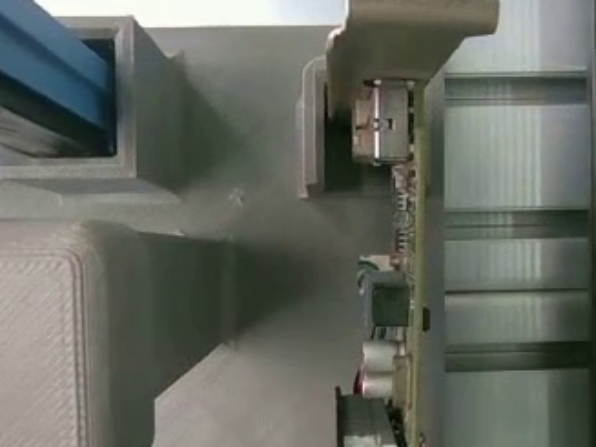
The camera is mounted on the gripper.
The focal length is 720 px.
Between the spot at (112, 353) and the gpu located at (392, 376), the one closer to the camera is the spot at (112, 353).
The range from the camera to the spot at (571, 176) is eight inches.
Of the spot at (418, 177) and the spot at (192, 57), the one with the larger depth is the spot at (192, 57).
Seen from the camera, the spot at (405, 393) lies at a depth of five inches.
